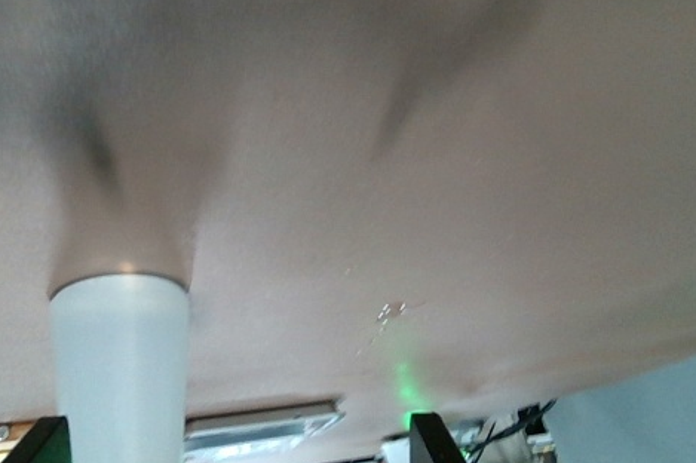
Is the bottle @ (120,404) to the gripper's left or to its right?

left

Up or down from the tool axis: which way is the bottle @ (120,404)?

down

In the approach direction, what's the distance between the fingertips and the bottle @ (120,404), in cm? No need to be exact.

9 cm

